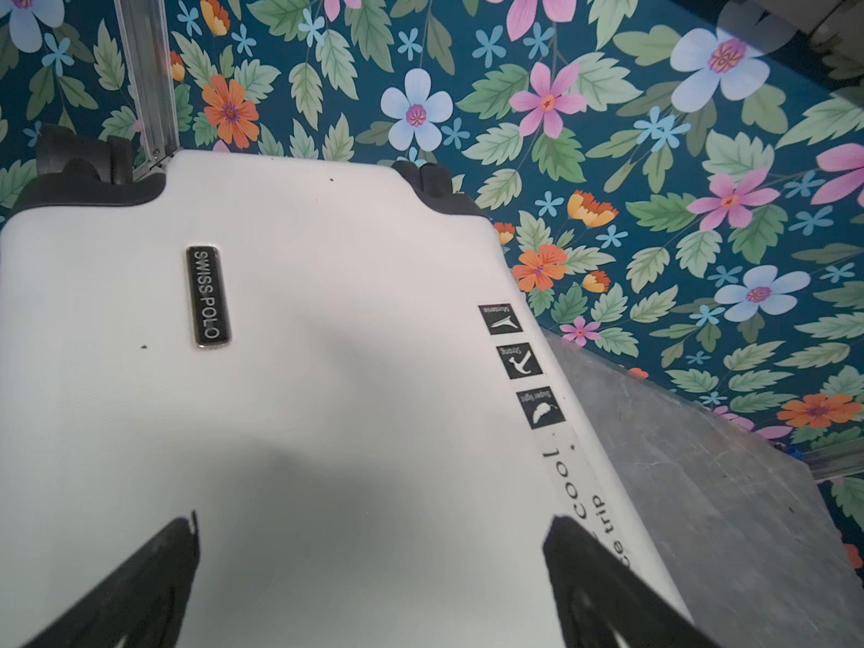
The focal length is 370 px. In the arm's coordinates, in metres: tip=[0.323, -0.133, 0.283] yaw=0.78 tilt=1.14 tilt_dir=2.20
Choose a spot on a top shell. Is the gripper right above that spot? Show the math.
Top shell: pixel (270, 367)
Where the gripper would land: (320, 571)
Gap right in the picture ≈ -0.033 m
Gap up in the picture ≈ 0.079 m
Picture right, in the arm's axes = (cos(yaw), sin(yaw)) = (cos(0.78), sin(0.78)) = (0.711, 0.703)
Picture up, in the arm's axes = (-sin(yaw), cos(yaw)) = (-0.703, 0.711)
Move = gap right * picture right + gap up * picture up = -0.033 * (0.711, 0.703) + 0.079 * (-0.703, 0.711) = (-0.079, 0.033) m
Target = tip + move = (0.323, -0.133) + (-0.079, 0.033) = (0.244, -0.100) m
Distance to move = sqrt((-0.079)^2 + 0.033^2) = 0.086 m
Lined up (within 0.02 m)? 0.086 >= 0.02, so no
